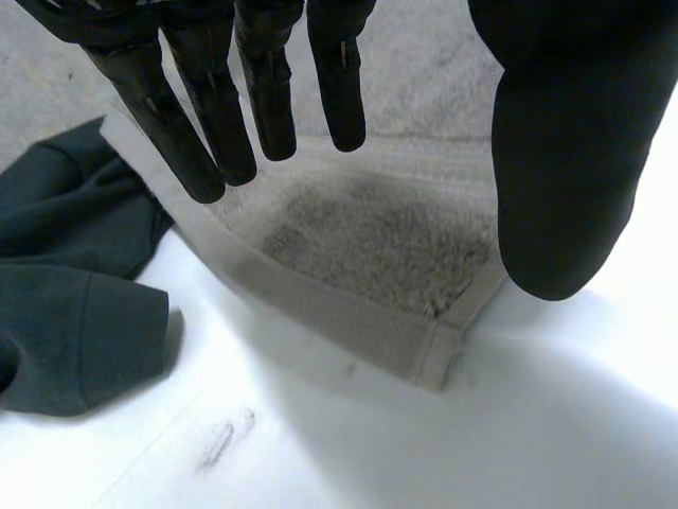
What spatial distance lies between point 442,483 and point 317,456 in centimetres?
4.1

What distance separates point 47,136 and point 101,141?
368 millimetres

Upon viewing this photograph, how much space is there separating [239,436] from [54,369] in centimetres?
8.1

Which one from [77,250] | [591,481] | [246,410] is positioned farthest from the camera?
[77,250]

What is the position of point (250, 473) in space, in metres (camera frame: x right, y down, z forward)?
(-0.030, 0.073, 0.139)

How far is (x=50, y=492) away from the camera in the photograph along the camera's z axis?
0.526 feet

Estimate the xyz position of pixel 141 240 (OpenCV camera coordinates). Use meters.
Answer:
(-0.125, -0.011, 0.261)

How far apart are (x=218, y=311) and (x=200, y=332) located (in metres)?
0.01

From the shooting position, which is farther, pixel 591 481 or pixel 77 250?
pixel 77 250

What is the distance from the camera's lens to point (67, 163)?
26.1 centimetres

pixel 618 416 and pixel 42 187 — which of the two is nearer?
pixel 618 416

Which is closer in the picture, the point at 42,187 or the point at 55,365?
the point at 55,365

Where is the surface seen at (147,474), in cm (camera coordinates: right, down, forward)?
(-7.1, 8.0, 15.2)

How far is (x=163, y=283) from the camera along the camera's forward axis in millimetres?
225

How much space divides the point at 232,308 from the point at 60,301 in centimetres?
6.9

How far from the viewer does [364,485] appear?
127 mm

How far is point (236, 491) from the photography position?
0.450 feet

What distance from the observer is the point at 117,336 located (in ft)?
0.57

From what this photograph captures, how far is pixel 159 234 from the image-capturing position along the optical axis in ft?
0.88

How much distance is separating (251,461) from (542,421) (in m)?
0.10

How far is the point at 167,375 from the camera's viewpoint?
178 mm

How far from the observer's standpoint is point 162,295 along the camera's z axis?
0.19 m

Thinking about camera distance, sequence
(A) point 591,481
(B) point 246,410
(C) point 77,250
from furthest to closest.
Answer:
1. (C) point 77,250
2. (B) point 246,410
3. (A) point 591,481
